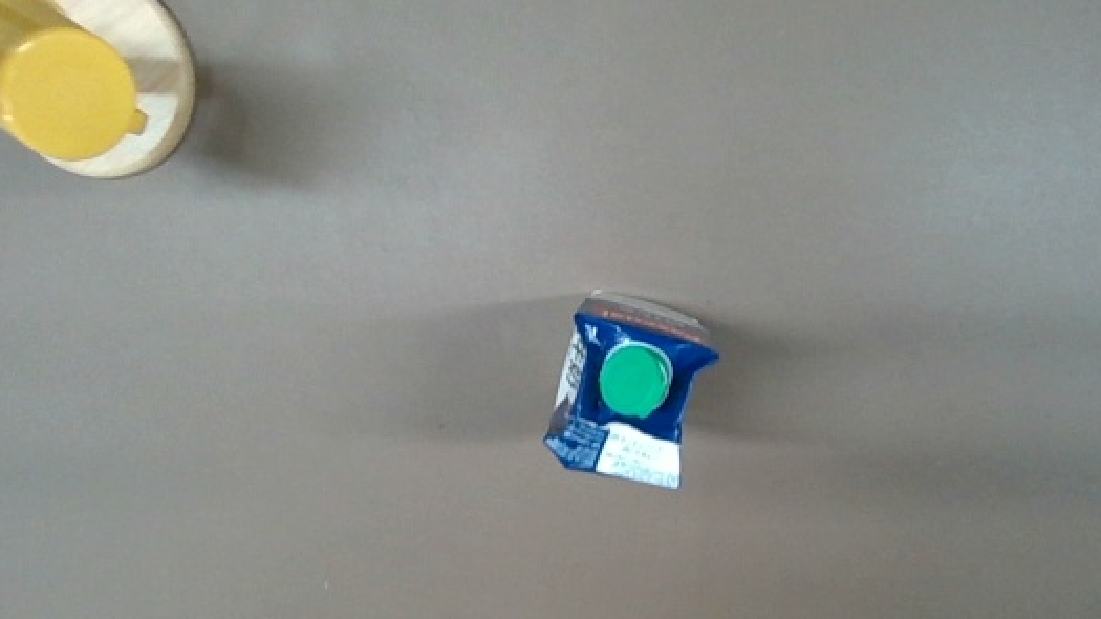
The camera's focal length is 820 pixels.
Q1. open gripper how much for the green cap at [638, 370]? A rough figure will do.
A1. 3 centimetres

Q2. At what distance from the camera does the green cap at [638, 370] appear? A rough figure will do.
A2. 36 centimetres

